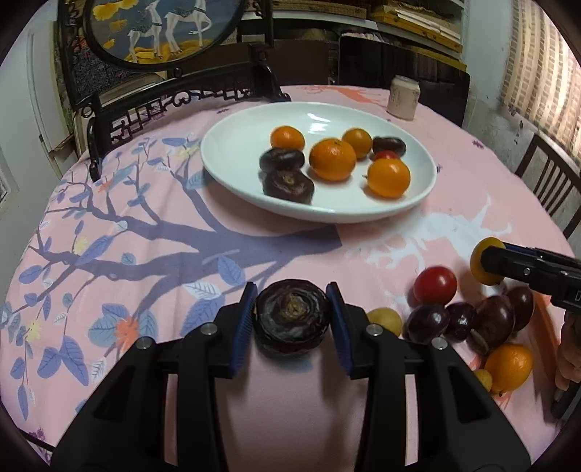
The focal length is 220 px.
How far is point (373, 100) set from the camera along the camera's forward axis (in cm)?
46.5

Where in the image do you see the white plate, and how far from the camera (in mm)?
(232, 138), 252 mm

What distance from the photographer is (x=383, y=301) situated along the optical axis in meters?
0.137

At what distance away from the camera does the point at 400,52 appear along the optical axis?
144.0 cm

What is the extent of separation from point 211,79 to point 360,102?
327 millimetres

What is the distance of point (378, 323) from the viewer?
4.34 inches

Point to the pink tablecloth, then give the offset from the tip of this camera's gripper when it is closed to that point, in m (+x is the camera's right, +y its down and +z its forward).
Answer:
[182, 261], offset (-0.082, -0.011, 0.024)

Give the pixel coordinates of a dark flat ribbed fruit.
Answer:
(291, 320)

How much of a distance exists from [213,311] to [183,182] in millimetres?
151

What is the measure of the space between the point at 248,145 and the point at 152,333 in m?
0.226

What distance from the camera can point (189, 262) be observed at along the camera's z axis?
15.5cm

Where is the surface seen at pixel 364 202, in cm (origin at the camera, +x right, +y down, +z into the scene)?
(6.6, -2.5, 19.3)

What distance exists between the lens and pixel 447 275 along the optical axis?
12.0 cm

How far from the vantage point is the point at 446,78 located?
1095mm

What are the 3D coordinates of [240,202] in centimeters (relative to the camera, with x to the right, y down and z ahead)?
(-4.6, -2.5, 19.8)

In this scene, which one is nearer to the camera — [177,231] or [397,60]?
[177,231]

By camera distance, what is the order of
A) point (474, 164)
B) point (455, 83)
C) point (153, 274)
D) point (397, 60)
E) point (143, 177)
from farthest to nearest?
point (397, 60)
point (455, 83)
point (474, 164)
point (143, 177)
point (153, 274)

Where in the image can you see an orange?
[508,367]

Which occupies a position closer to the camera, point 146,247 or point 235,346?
point 235,346

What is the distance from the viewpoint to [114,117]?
264 millimetres

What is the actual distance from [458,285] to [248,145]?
26.7cm
